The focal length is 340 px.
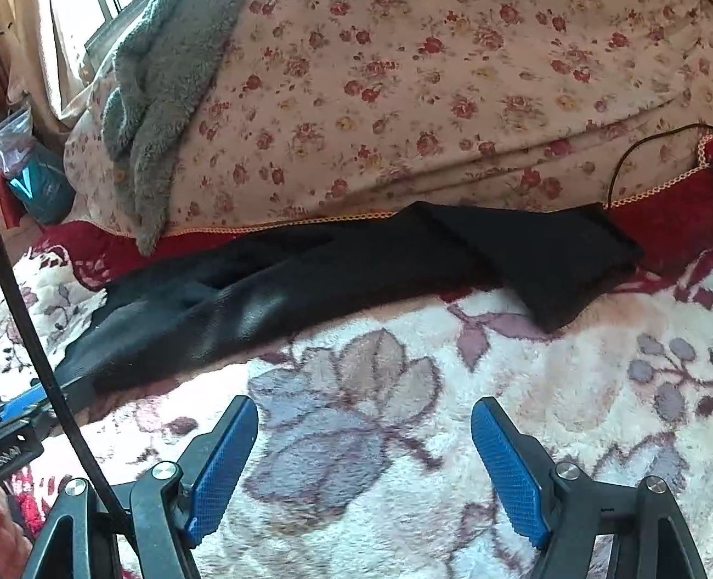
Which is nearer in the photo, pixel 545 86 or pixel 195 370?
pixel 195 370

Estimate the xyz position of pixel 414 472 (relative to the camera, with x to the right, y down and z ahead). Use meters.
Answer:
(0.029, 0.090, 0.147)

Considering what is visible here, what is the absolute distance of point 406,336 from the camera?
0.743 ft

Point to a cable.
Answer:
(15,305)

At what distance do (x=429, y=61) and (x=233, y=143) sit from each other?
11.56 inches

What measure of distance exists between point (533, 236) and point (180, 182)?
522mm

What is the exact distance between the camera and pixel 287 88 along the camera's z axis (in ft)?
1.33

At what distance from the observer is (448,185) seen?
0.35 meters

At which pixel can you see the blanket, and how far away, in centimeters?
(601, 391), 15.3 centimeters

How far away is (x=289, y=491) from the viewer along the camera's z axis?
0.15 metres

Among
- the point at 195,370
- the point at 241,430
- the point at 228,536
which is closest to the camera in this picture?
the point at 241,430

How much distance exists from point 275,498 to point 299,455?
1.09 inches

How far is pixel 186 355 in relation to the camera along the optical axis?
0.24 meters

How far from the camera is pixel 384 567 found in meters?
0.11

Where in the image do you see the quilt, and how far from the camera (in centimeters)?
[437, 62], 33.4 centimeters

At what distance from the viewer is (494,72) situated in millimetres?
309

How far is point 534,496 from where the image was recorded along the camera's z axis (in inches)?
2.27

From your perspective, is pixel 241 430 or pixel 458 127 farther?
pixel 458 127

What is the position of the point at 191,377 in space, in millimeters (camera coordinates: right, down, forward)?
(-134, 70, 245)

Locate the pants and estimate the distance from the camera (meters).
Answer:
(300, 287), 0.261 meters

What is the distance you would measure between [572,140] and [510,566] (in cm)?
37.7
